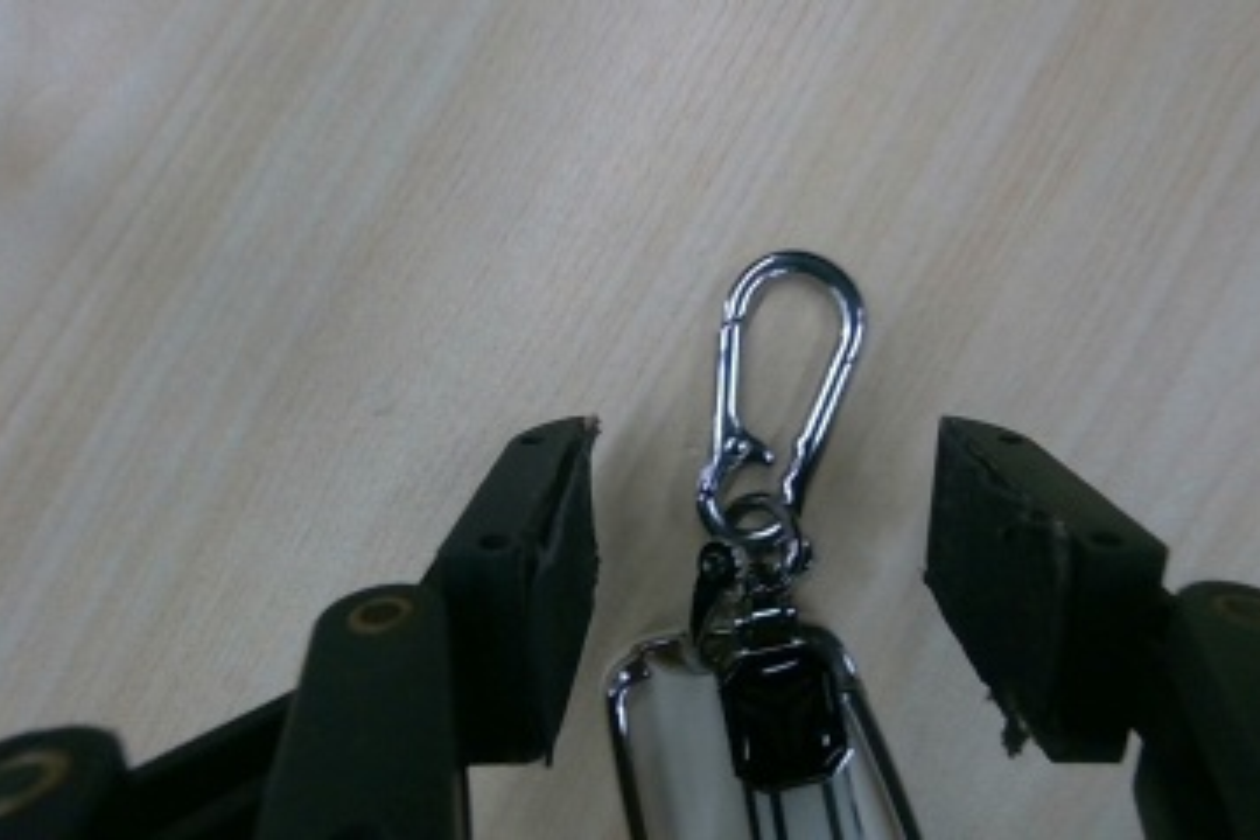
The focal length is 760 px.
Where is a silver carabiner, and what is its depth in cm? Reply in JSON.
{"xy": [743, 449], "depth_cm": 12.0}
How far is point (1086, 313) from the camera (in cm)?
12.3
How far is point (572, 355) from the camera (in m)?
0.122
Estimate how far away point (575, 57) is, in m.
0.123
